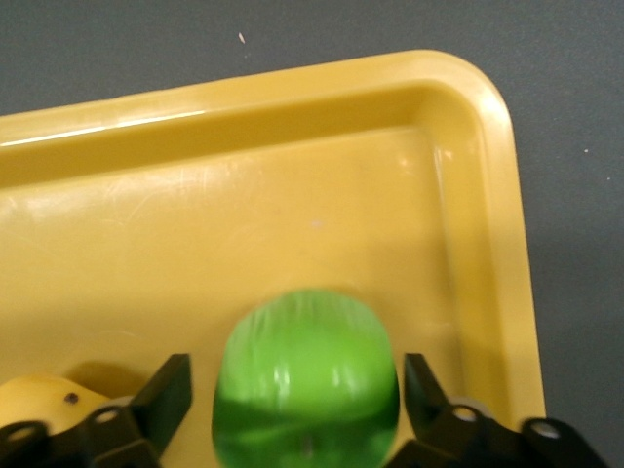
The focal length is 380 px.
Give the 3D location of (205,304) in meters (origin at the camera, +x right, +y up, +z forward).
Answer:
(-0.052, -0.033, 0.180)

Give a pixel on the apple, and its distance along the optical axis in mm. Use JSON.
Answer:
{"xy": [307, 375], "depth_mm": 122}

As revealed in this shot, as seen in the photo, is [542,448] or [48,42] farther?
[48,42]

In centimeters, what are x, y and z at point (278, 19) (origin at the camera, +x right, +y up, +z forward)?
(-1.7, 10.0, 17.4)

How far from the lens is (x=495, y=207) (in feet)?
0.503

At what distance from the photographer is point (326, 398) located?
0.396 ft

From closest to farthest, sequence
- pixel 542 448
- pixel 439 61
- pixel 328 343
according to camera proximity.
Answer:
pixel 542 448 < pixel 328 343 < pixel 439 61

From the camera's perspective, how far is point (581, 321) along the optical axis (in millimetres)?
182

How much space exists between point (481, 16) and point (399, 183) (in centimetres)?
8.6

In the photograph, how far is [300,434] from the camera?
0.394 feet

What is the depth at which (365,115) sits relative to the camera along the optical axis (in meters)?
0.168

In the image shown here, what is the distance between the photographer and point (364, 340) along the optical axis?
0.432 ft

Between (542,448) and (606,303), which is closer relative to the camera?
(542,448)

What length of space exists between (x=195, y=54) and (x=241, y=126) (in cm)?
4.6

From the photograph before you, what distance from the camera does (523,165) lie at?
17.7cm

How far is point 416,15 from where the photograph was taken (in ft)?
0.569

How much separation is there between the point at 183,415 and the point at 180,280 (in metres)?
0.061

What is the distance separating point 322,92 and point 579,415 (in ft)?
0.650
